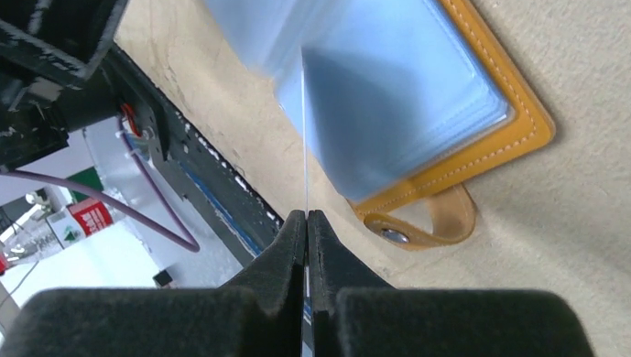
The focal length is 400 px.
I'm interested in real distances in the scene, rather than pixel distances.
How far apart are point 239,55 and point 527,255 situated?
0.15 m

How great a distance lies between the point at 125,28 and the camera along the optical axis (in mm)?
340

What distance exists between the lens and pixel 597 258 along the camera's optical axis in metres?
0.12

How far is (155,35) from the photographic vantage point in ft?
0.97

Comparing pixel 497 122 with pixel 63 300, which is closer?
pixel 63 300

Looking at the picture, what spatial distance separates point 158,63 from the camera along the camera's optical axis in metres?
0.32

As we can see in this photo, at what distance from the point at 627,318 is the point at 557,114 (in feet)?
0.22

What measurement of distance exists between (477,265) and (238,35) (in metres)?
0.15

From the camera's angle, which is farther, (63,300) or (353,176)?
(353,176)

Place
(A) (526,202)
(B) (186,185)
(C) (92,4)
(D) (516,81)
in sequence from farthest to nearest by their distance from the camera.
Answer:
(B) (186,185) > (C) (92,4) > (A) (526,202) > (D) (516,81)

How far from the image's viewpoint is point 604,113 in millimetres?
99

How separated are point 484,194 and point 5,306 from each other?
132.4 cm

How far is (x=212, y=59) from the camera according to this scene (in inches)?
9.58

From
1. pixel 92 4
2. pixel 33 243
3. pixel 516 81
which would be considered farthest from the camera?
pixel 33 243

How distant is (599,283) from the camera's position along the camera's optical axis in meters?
0.12

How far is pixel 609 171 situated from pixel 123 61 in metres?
0.38

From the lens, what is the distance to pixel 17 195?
923 millimetres

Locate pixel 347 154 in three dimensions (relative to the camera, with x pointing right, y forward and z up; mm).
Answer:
(13, 167, 10)

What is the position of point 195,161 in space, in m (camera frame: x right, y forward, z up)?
(-0.105, 0.348, 0.015)

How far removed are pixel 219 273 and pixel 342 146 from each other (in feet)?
1.10

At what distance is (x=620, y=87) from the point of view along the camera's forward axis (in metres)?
0.09

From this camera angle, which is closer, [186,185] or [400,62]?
[400,62]

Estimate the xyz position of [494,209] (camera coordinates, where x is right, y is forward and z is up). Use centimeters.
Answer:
(6.2, 13.8, -1.1)
